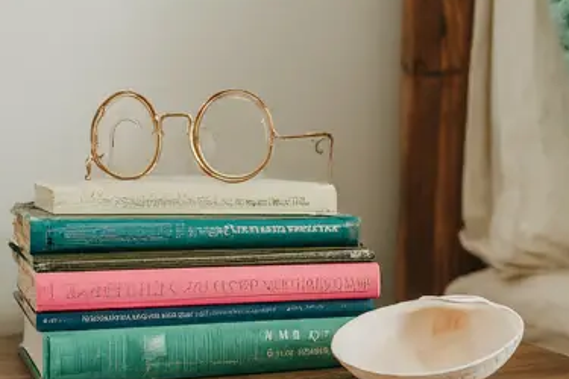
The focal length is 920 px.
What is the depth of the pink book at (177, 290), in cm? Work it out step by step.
Edges: (18, 285), (380, 290)
Actual span ≈ 29.9 cm
Apparent span = sqrt((380 - 18)^2 + (290 - 285)^2) = 362 px
Depth = focal length * actual span / apparent span = 920 * 29.9 / 362 = 76.0 cm
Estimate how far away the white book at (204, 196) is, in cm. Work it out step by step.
Edges: (33, 194), (337, 194)
Actual span ≈ 26.1 cm
Apparent span = 337 - 33 = 304 px
Depth = focal length * actual span / apparent span = 920 * 26.1 / 304 = 79.0 cm
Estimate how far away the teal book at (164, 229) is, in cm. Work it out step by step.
Edges: (13, 227), (359, 227)
Actual span ≈ 29.2 cm
Apparent span = 359 - 13 = 346 px
Depth = focal length * actual span / apparent span = 920 * 29.2 / 346 = 77.6 cm
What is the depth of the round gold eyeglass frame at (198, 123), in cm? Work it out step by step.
Edges: (89, 136), (333, 136)
Actual span ≈ 21.8 cm
Apparent span = 333 - 89 = 244 px
Depth = focal length * actual span / apparent span = 920 * 21.8 / 244 = 82.2 cm
